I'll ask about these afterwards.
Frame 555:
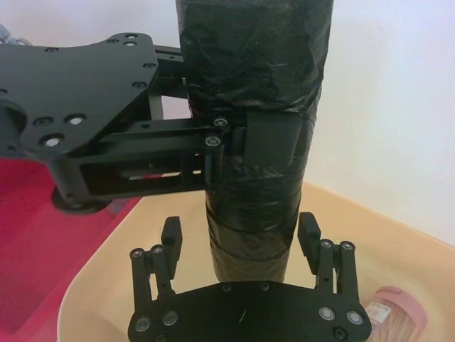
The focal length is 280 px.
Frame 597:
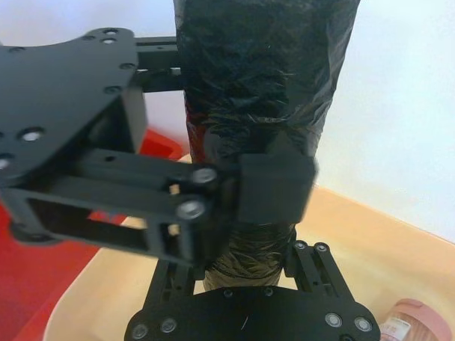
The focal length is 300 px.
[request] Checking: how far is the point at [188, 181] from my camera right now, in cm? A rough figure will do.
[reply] Approximately 8 cm.
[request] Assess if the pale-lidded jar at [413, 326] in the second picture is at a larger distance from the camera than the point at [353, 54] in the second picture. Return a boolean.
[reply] True
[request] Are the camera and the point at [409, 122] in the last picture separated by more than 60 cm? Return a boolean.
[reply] False
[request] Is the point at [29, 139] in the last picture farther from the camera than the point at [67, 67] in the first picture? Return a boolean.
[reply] False
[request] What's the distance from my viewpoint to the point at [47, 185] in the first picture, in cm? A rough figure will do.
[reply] Approximately 35 cm.
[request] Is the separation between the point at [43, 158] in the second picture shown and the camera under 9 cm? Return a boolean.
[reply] True
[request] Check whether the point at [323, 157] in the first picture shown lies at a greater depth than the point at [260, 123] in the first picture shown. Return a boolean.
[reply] True
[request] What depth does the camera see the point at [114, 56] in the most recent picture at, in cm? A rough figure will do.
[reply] Approximately 10 cm.
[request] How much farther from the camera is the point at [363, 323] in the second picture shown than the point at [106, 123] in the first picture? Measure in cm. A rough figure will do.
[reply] 2 cm.
